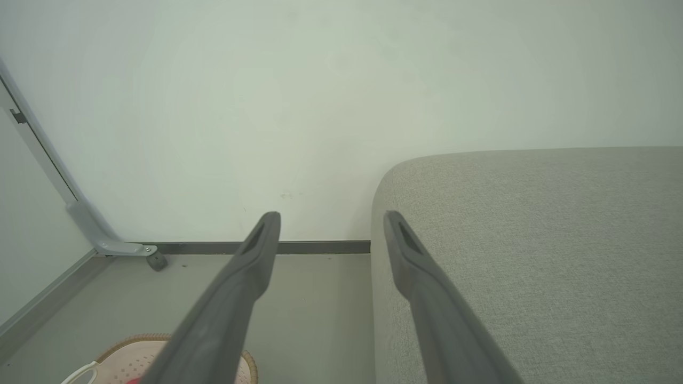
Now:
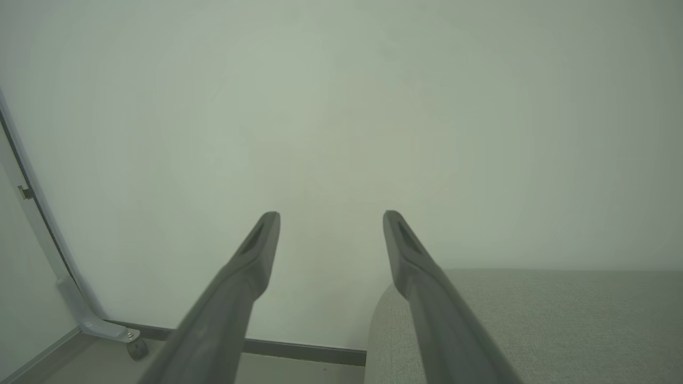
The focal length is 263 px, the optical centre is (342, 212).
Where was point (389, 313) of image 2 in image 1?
[392, 185]
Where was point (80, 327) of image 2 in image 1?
[96, 249]
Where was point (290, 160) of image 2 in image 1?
[297, 61]
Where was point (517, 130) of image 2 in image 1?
[497, 27]
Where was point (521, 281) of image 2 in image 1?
[493, 156]
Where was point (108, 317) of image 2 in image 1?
[120, 239]
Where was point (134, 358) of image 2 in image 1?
[156, 269]
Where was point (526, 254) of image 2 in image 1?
[497, 141]
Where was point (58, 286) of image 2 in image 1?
[68, 210]
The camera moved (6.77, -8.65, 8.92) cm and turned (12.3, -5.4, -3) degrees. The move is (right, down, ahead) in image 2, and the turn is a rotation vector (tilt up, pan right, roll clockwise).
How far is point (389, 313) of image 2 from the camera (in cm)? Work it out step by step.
In image 1: (392, 185)
Lens distortion: small
Corrected for the turn = (392, 185) rotated by (-12.3, 5.4, 3) degrees = (418, 245)
Shift in y = 245 − 313 = -68 px
Pixels from centre = 245 − 212 = 33 px
Depth = (focal length × move down − pixels from centre × move ahead) / shift = (263 × (-8.65) − 33 × 8.92) / (-68) = (-2274.95 − 294.36) / (-68) = -2569.31 / (-68) = 37.8 cm
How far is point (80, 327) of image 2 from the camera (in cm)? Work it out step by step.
In image 1: (96, 249)
Lens distortion: too large to triangulate
Estimated depth ≈ 72.8 cm
